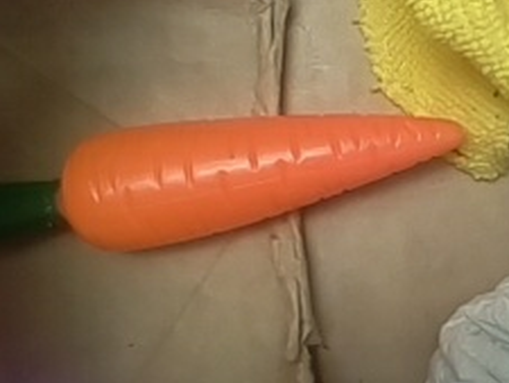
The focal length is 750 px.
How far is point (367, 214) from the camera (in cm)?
18.7
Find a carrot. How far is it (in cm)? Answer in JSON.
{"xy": [148, 186], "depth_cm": 16.3}
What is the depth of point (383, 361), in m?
0.185
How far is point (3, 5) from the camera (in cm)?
18.6
